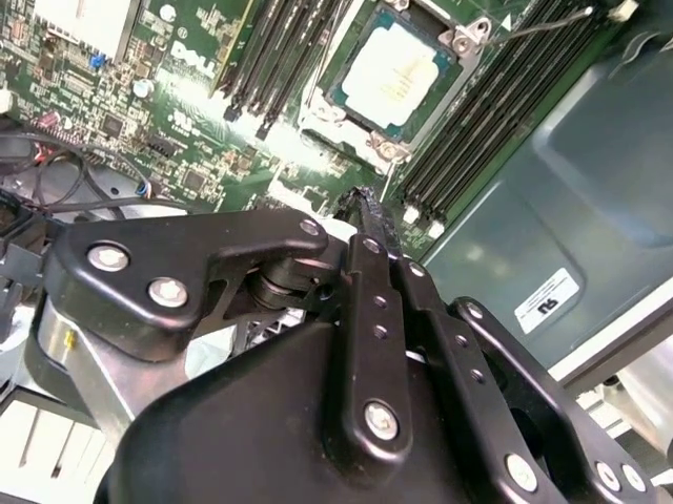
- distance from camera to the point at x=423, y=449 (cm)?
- Its depth is about 7 cm.
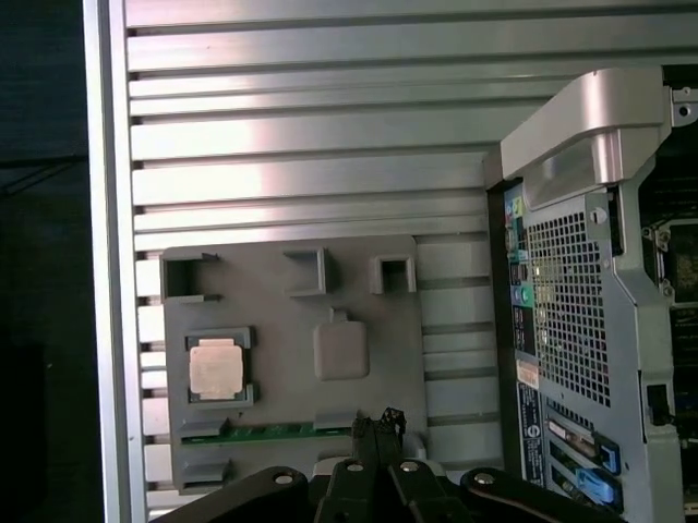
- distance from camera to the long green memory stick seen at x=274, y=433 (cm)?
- Its depth is about 35 cm.
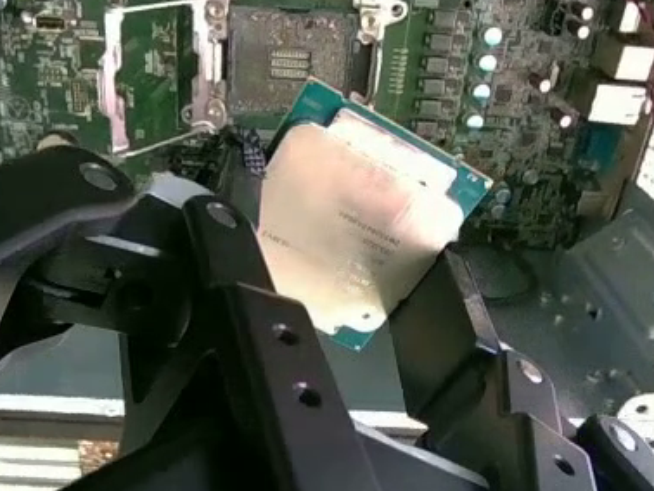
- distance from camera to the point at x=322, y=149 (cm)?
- Its depth is about 14 cm.
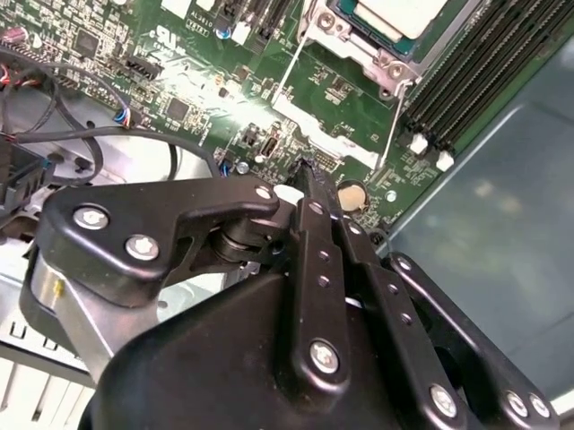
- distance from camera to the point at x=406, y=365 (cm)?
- Its depth is about 7 cm.
